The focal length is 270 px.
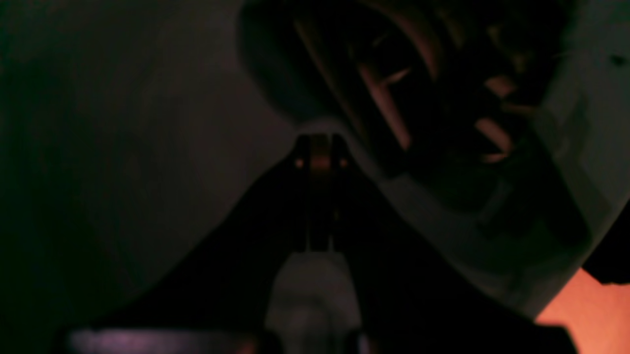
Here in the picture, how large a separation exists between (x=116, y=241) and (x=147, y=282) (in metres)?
0.036

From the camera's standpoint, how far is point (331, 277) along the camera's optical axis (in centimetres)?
19.8

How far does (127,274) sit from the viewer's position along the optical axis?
180mm

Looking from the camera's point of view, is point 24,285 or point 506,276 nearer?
point 24,285

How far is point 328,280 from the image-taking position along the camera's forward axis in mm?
197

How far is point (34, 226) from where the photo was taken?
0.582ft

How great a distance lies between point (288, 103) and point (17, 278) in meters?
0.219

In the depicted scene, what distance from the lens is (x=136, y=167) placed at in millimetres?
194

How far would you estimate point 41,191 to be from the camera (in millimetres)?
182

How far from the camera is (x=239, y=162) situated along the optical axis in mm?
204

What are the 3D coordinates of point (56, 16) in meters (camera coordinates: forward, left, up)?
(0.204, 0.207, 0.128)

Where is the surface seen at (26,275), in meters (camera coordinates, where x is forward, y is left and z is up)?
(0.171, 0.193, -0.063)

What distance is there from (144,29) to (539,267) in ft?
1.235

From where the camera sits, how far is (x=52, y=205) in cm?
18.1

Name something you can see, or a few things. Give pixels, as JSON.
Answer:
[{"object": "t-shirt", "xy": [393, 98]}]

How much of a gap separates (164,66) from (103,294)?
0.171 m
